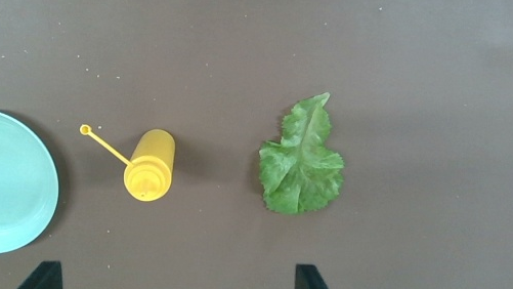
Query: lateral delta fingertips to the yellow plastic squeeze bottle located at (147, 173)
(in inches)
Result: Left 1.8 inches.
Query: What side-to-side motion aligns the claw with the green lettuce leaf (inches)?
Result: Right 5.4 inches.
